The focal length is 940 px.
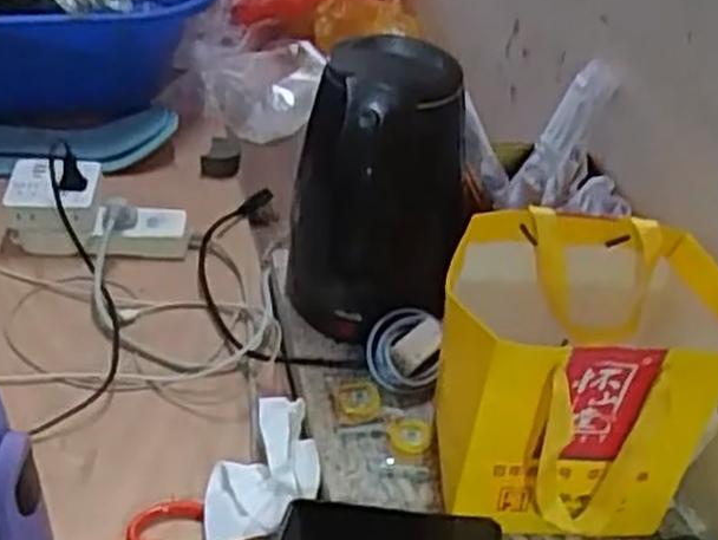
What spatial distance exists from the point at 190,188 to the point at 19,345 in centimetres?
31.3

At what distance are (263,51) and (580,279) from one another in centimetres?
72.1

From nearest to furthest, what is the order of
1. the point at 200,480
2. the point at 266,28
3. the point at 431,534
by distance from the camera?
1. the point at 431,534
2. the point at 200,480
3. the point at 266,28

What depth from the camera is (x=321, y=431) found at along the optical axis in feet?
2.574

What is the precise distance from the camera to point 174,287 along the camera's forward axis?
3.132ft

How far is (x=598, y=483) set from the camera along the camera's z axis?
27.11 inches

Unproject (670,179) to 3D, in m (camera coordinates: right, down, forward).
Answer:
(0.278, -0.081, 0.824)

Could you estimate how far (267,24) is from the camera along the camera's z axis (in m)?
1.328

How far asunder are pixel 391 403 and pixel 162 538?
21.6 cm

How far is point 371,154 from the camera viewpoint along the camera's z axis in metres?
0.731

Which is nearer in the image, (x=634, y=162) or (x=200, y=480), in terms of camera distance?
(x=200, y=480)

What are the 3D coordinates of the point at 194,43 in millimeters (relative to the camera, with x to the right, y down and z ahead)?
(-235, -325, 1386)

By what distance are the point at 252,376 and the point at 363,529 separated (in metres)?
0.207

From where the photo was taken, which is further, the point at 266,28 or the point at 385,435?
the point at 266,28

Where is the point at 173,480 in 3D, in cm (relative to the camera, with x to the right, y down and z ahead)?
(-15.1, 17.2, 77.3)

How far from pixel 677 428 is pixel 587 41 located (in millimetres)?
441

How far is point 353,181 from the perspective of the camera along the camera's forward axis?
76.1 centimetres

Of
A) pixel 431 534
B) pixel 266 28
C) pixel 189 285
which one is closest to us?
pixel 431 534

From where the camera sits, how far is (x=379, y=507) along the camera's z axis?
728 millimetres

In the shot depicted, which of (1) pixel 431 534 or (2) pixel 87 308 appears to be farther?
(2) pixel 87 308

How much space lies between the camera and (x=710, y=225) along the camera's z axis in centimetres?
73.9

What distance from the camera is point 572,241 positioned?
73.2 centimetres

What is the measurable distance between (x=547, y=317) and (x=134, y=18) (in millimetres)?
569
